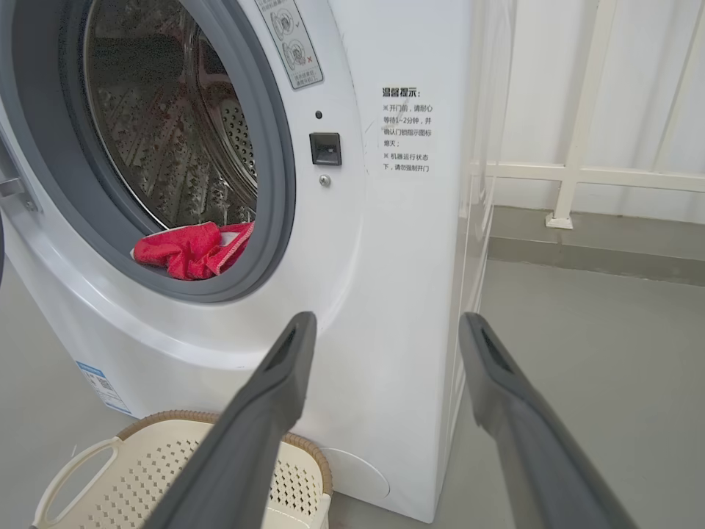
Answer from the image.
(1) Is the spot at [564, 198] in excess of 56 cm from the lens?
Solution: Yep.
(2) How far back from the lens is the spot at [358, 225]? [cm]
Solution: The spot at [358, 225] sits about 26.6 cm away.
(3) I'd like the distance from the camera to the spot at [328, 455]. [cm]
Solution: Roughly 41.9 cm from the viewpoint.
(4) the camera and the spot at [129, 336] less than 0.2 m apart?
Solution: Nope.
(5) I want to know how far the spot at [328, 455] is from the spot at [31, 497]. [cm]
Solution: It comes to 48.5 cm.
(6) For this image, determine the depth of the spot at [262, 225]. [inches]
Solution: The camera is 12.1 in from the spot at [262, 225].
